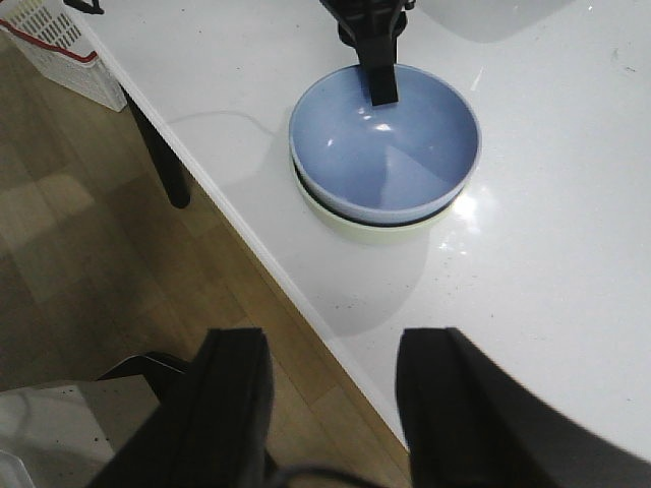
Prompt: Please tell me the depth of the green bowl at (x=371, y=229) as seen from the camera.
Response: 33.2 cm

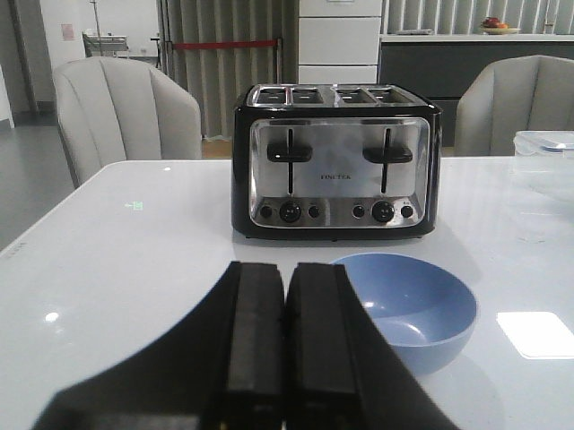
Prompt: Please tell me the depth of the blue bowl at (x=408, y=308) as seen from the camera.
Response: 41.1 cm

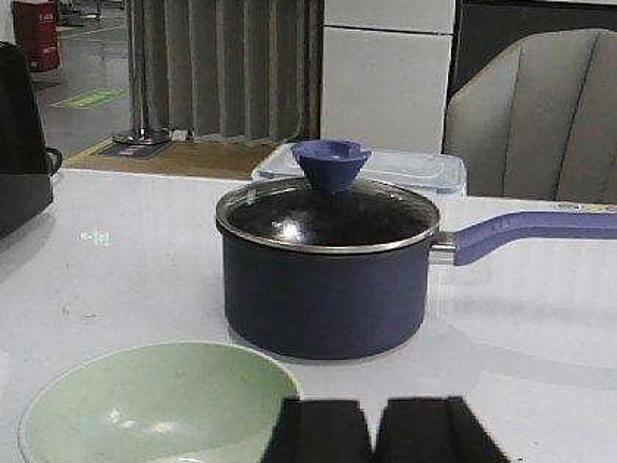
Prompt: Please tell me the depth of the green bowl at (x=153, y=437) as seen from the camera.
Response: 44.1 cm

